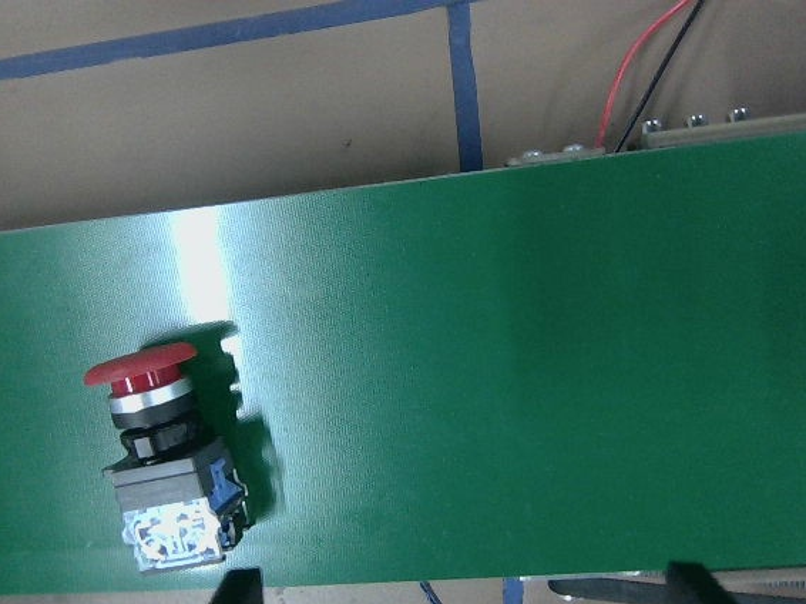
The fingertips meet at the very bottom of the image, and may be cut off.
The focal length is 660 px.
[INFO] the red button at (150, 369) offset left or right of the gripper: 4.2 inches left
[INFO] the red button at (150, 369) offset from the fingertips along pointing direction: 3.2 inches
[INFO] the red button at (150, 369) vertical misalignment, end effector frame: 1.5 inches up
